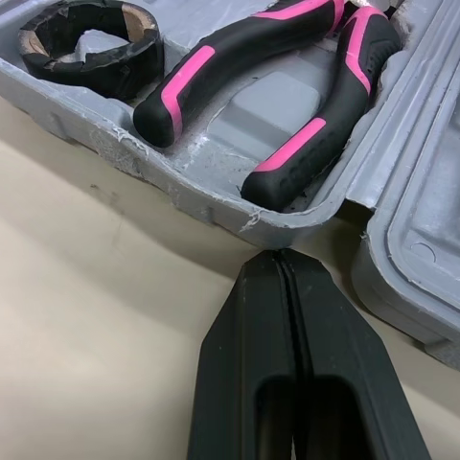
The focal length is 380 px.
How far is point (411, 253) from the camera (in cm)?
8.3
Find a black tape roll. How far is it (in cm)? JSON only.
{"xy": [116, 72], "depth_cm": 10.6}
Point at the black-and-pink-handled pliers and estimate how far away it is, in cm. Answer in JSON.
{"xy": [369, 38], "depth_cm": 12.4}
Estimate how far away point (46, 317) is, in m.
0.087
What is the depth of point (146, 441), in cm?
7.6
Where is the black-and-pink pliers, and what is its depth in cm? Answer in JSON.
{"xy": [292, 24], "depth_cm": 12.5}
